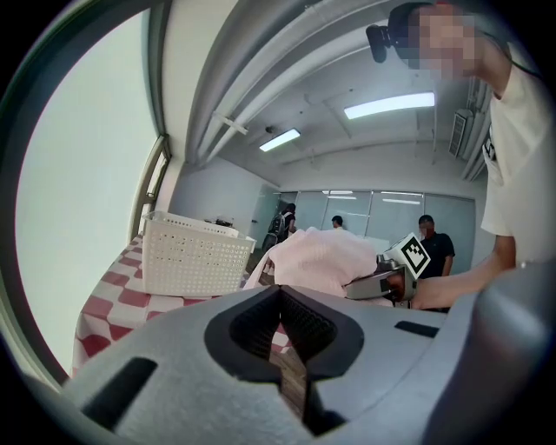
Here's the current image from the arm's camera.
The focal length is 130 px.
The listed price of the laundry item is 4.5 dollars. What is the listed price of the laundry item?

The listed price of the laundry item is 4.5 dollars.

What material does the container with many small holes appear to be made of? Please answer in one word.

Plastic

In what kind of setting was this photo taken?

An indoor room

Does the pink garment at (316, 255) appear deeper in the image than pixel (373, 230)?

No

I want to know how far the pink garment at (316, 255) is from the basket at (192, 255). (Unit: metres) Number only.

0.33

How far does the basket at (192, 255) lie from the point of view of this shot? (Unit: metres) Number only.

0.31

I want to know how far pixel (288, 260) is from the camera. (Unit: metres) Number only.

0.16

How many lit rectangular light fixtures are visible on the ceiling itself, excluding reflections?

Two light fixtures

